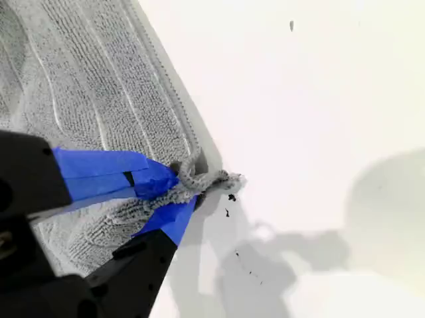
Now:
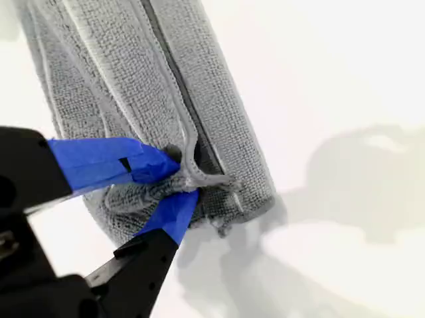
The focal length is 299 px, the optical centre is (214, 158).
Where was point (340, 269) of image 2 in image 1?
out of view
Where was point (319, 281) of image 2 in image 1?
out of view
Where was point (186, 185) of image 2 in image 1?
moved
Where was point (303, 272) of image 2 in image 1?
out of view
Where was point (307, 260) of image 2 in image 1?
out of view
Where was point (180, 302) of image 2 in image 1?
out of view
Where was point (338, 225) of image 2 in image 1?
out of view
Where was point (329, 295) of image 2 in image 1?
out of view
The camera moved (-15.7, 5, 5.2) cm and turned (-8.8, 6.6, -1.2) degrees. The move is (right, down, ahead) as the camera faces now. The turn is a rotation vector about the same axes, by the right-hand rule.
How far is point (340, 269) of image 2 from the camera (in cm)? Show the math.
Match in image 1: out of view, so can't triangulate
Depth by eye: about 16.5 cm
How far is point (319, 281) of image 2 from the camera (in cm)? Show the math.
Match in image 1: out of view, so can't triangulate
Depth by eye: about 17.0 cm
